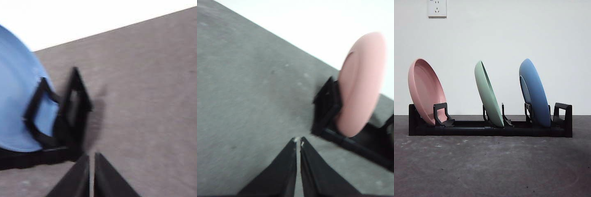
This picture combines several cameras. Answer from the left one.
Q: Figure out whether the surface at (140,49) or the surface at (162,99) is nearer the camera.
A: the surface at (162,99)
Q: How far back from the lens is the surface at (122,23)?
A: 27.8 inches
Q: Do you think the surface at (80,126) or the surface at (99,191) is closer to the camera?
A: the surface at (99,191)
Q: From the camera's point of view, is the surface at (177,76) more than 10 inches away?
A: yes
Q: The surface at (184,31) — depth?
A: 22.9 inches
